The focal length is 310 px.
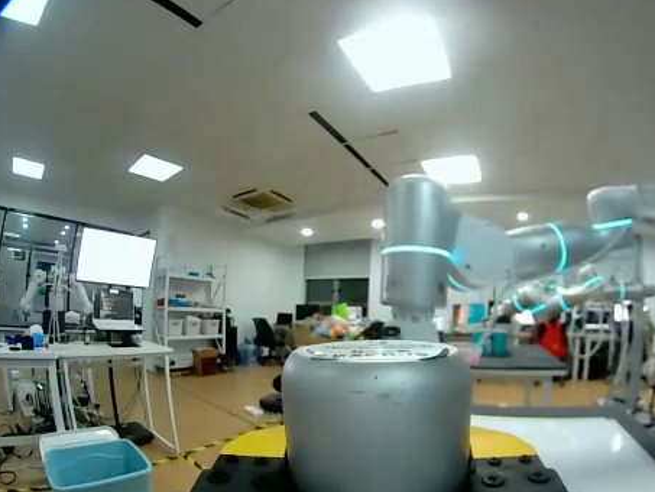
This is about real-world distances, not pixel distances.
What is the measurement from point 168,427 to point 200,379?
176.9cm

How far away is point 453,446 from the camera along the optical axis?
57mm

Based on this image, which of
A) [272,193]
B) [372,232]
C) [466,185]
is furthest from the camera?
[372,232]

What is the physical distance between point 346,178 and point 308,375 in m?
3.745

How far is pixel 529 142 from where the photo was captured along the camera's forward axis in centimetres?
235.3

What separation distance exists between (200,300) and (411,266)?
506.1cm

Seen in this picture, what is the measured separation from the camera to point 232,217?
203.12 inches

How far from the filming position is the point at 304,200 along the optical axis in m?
4.467

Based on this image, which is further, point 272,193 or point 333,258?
point 333,258

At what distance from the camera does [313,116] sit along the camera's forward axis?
2.503 meters

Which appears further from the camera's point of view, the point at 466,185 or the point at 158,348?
the point at 466,185

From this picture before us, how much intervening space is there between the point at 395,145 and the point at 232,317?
389.2 centimetres

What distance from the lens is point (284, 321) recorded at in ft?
19.140

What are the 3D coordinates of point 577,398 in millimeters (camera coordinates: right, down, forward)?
(2692, 1592, 2190)

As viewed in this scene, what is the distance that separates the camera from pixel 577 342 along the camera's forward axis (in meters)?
3.244

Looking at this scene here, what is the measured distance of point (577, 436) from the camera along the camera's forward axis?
1.173 ft

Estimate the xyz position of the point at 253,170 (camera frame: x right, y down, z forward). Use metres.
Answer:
(-0.896, -0.918, 3.532)

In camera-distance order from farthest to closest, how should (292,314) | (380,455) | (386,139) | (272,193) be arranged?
(292,314), (272,193), (386,139), (380,455)

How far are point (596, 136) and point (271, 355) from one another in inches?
229.39

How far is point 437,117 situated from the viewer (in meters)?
2.356

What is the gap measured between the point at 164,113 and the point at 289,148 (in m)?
1.352

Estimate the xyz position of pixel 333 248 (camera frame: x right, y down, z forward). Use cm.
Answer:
(11.0, 4.2, 590.7)

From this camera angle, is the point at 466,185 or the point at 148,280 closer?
the point at 148,280
